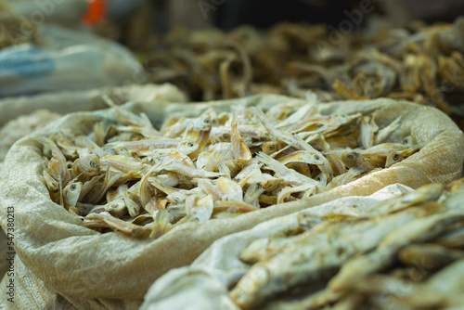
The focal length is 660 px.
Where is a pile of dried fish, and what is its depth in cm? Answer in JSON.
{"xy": [210, 164], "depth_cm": 74.5}
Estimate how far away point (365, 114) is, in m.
0.888
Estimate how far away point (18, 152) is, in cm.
80.1
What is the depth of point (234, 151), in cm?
76.8
